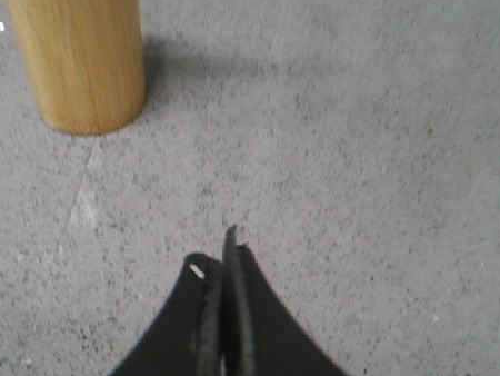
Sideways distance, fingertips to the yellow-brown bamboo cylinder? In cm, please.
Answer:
8 cm left
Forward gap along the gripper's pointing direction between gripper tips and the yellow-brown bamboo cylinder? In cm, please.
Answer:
21 cm
